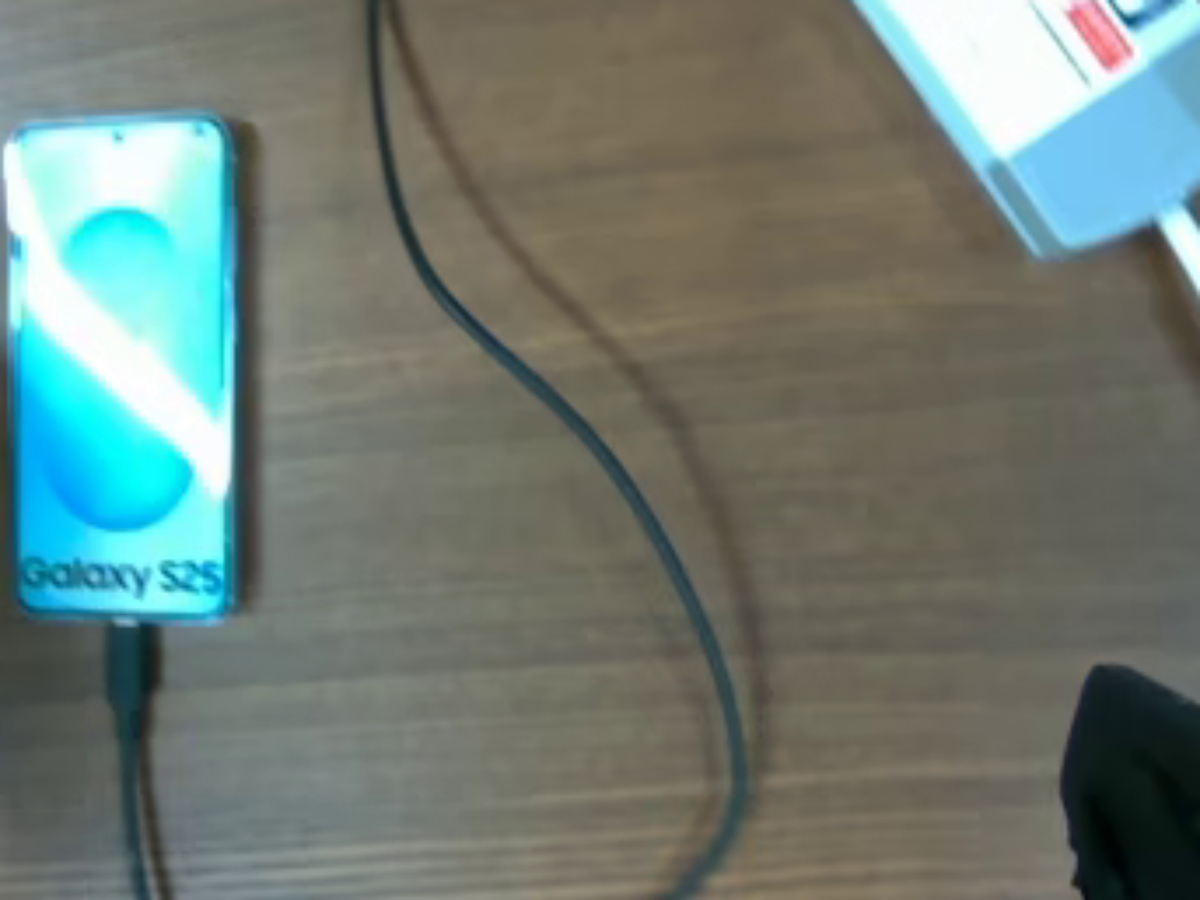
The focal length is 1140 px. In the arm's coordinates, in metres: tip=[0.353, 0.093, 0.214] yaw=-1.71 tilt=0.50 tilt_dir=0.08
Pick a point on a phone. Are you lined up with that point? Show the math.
Phone: at (124, 180)
Going straight down, the gripper lands at: (620, 474)
Offset right in the image ~ -0.145 m
Offset up in the image ~ 0.084 m
Image right, in the arm's axes = (cos(yaw), sin(yaw)) = (cos(-1.71), sin(-1.71)) = (-0.139, -0.990)
Image up, in the arm's axes = (-sin(yaw), cos(yaw)) = (0.990, -0.139)
Move = offset right * image right + offset up * image up = -0.145 * (-0.139, -0.990) + 0.084 * (0.990, -0.139) = (0.103, 0.132) m
New position = tip + move = (0.353, 0.093) + (0.103, 0.132) = (0.456, 0.225) m
Length of the move = sqrt(0.103**2 + 0.132**2) = 0.167 m
Lined up (within 0.02 m)? 0.167 >= 0.02, so no
